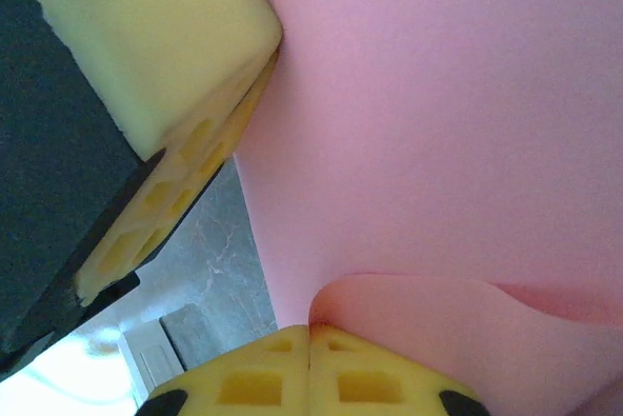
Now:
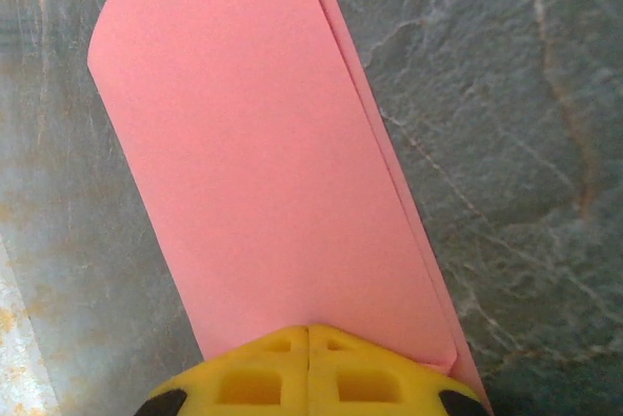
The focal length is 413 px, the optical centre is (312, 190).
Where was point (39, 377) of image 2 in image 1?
hidden
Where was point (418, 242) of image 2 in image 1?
moved
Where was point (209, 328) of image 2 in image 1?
[273, 197]
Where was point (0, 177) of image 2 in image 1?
hidden
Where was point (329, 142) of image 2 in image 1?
moved
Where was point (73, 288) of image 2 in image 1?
hidden
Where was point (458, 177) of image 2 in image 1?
moved
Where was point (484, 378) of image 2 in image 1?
moved
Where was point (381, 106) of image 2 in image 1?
moved
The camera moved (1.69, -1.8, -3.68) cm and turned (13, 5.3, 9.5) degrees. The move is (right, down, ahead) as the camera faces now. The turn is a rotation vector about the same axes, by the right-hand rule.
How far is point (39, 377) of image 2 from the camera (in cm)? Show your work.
Same point in image 1: hidden, so can't triangulate
Depth by eye ≈ 55.9 cm
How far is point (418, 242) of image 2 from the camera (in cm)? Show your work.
Same point in image 1: it moved, so can't triangulate
Depth by eye ≈ 6.7 cm
